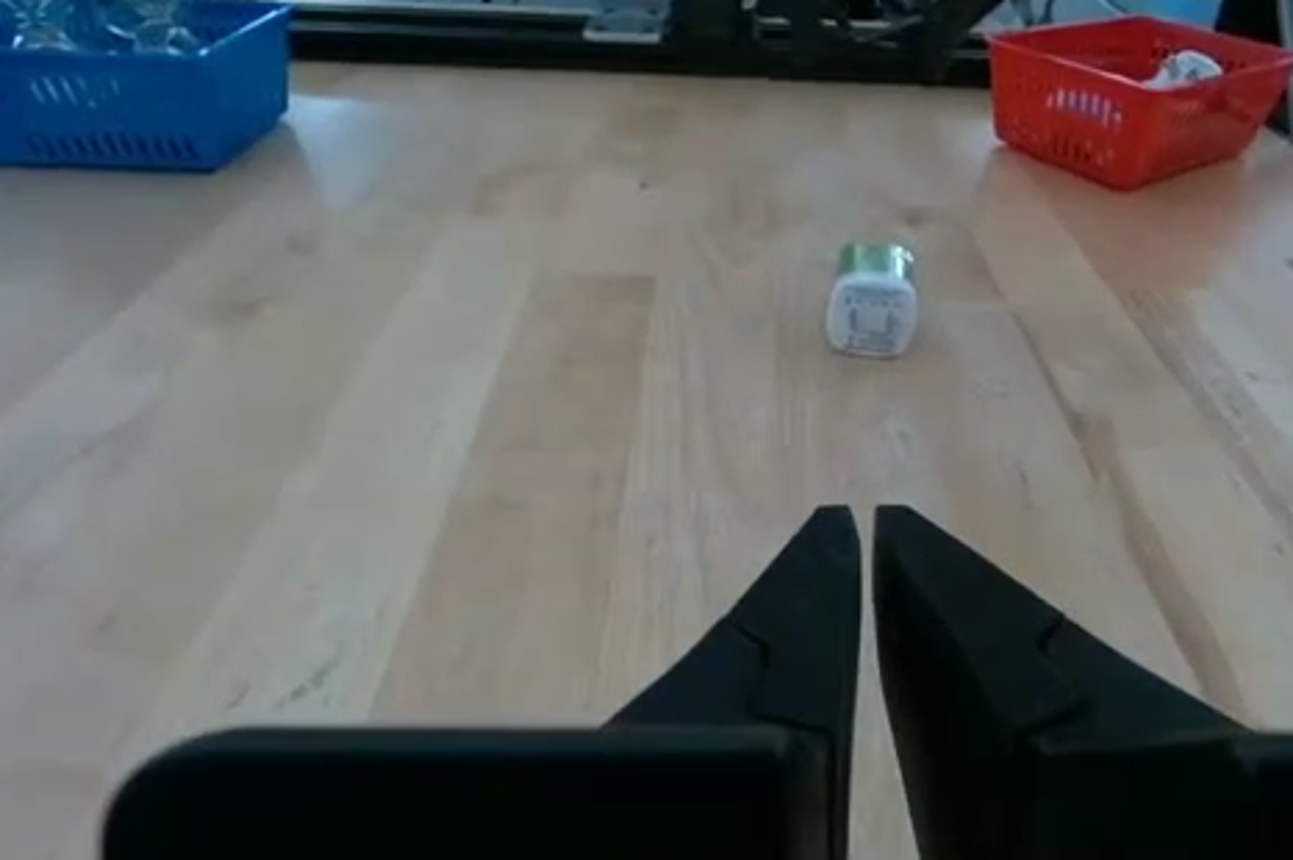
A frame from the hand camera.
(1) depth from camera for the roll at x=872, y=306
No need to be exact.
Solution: 31 centimeters
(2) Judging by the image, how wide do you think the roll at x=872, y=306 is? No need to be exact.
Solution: 3 centimeters
